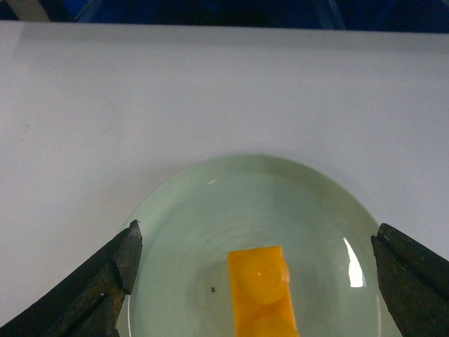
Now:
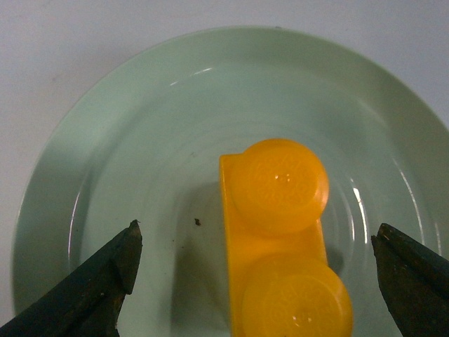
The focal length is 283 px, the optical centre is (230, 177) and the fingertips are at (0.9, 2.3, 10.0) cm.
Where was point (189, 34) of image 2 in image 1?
[207, 160]
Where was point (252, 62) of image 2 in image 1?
[249, 174]
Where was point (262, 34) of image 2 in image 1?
[256, 158]
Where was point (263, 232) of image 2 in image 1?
[255, 301]
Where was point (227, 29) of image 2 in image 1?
[233, 155]
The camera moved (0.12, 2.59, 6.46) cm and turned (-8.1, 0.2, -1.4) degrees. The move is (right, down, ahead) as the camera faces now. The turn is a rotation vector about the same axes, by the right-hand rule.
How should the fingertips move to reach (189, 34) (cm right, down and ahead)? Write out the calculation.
In image 1: (207, 160)
Lens distortion: small
Corrected for the turn = (207, 160) rotated by (8.1, -0.2, 1.4) degrees = (206, 119)
Parallax in y = 119 - 34 = 85 px
Pixels from centre = 119 - 177 = -58 px
Depth = (focal length * move down - pixels from centre * move ahead) / parallax = (283 * 2.59 - (-58) * 6.46) / 85 = (732.97 - (-374.68)) / 85 = 1107.65 / 85 = 13.0 cm
Right of the camera = (x - centre x) * depth / focal length = (189 - 230) * 13.0 / 283 = -1.9 cm
Down from the camera = (y - centre y) * depth / focal length = (34 - 177) * 13.0 / 283 = -6.6 cm
From the fingertips = (right, down, depth) - fingertips = (-1.9, -6.6, 13.0) - (0.9, 2.3, 10.0) = (-2.8, -8.9, 3.0) cm
Between the fingers? no
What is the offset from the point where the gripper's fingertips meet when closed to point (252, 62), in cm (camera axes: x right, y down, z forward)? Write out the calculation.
In image 1: (249, 174)
Lens distortion: small
Corrected for the turn = (249, 174) rotated by (8.1, -0.2, 1.4) degrees = (249, 134)
Parallax in y = 134 - 62 = 72 px
Pixels from centre = 134 - 177 = -43 px
Depth = (focal length * move down - pixels from centre * move ahead) / parallax = (283 * 2.59 - (-43) * 6.46) / 72 = (732.97 - (-277.78)) / 72 = 1010.75 / 72 = 14.0 cm
Right of the camera = (x - centre x) * depth / focal length = (252 - 230) * 14.0 / 283 = 1.1 cm
Down from the camera = (y - centre y) * depth / focal length = (62 - 177) * 14.0 / 283 = -5.7 cm
From the fingertips = (right, down, depth) - fingertips = (1.1, -5.7, 14.0) - (0.9, 2.3, 10.0) = (0.2, -8.0, 4.0) cm
Between the fingers? no
